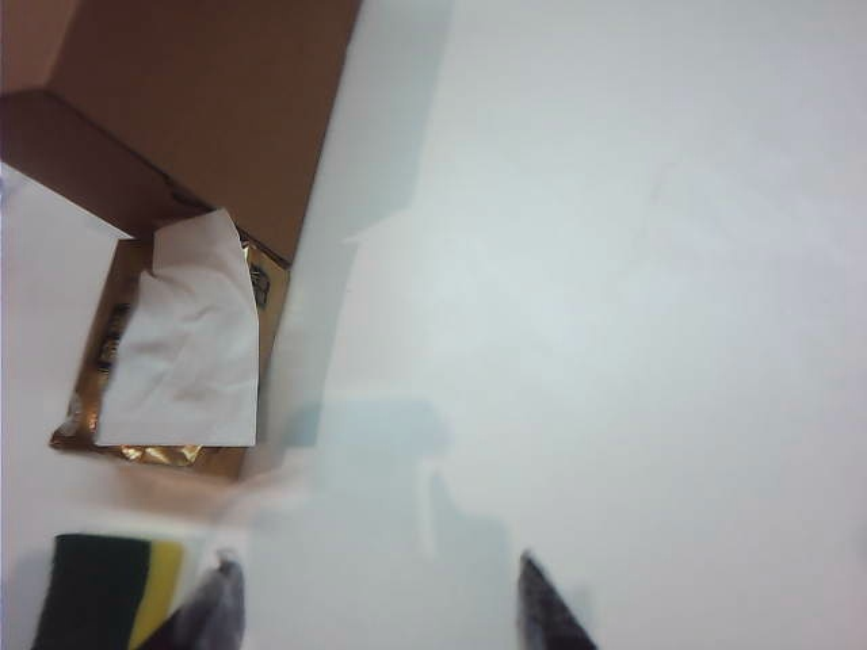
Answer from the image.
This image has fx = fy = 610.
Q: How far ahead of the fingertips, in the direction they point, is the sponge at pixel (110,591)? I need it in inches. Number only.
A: 5.7
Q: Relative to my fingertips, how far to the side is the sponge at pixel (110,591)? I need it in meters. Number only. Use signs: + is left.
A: 0.175
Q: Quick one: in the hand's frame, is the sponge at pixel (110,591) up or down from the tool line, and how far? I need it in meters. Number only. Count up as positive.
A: -0.220
